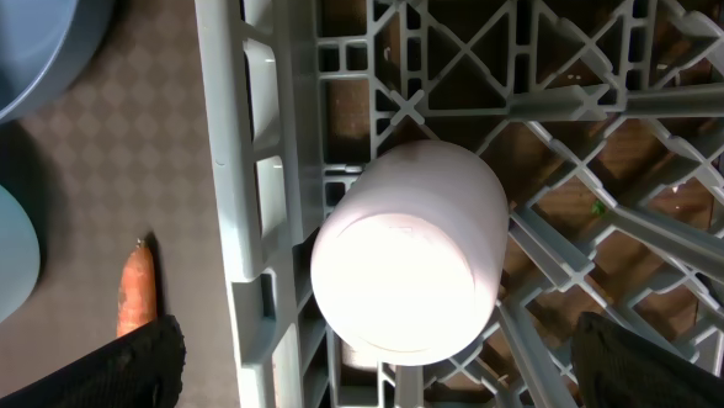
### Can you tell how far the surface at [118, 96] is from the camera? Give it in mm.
223 mm

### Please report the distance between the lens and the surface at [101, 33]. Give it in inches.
7.7 in

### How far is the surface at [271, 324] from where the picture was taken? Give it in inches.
5.8 in

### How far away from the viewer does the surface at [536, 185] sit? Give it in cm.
20.3 cm

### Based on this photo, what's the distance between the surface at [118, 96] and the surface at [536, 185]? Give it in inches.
9.1 in

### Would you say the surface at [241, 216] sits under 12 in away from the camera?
Yes

